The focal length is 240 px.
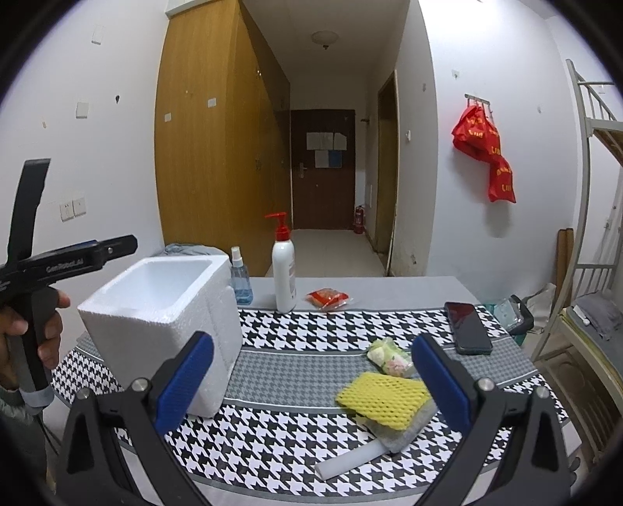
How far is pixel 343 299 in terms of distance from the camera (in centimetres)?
49.6

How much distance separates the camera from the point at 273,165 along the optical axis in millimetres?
2583

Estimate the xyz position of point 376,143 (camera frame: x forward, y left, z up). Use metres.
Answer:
(2.615, -0.802, 1.509)

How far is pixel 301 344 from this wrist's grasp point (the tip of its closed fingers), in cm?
28.6

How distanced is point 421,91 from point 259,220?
174.7cm

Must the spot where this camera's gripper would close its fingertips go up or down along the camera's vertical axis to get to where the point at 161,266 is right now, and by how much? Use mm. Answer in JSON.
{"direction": "up", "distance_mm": 35}

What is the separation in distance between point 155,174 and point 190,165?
322 millimetres

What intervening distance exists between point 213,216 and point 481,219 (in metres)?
1.76

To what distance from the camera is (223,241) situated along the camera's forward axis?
1542 mm

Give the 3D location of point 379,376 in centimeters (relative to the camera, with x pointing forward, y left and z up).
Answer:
(28.6, -9.0, -15.0)

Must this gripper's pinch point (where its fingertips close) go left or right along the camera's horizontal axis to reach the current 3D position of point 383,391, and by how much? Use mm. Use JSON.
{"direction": "right", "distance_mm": 85}

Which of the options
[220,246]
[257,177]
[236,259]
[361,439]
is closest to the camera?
[361,439]

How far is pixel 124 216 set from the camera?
3.630ft

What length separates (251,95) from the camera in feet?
5.23

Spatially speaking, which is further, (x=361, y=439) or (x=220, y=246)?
(x=220, y=246)

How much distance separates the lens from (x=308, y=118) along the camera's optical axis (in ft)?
11.00

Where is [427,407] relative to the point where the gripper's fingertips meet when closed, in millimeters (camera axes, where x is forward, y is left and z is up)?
(78, -127, -121)

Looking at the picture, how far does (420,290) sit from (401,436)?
415mm

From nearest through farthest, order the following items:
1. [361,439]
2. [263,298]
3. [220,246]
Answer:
[361,439]
[263,298]
[220,246]

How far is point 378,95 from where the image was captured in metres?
2.24

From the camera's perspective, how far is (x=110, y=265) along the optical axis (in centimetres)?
101.0

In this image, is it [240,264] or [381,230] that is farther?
[381,230]

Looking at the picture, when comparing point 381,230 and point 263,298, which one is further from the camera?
point 381,230

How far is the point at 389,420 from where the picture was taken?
0.21 m

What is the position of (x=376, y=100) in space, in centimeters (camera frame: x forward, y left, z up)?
(242.7, -81.5, 208.7)

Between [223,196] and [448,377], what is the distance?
155.7 cm

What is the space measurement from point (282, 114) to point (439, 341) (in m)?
3.33
